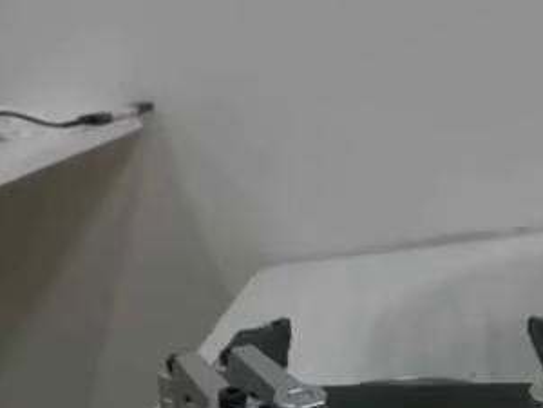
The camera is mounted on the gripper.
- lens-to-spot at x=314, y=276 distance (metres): 0.697
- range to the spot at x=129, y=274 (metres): 0.846
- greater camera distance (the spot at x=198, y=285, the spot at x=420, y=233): spot at x=198, y=285
